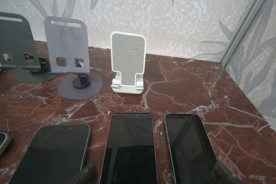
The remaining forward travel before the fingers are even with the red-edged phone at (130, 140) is 0.072 metres.
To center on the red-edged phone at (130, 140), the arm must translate left.
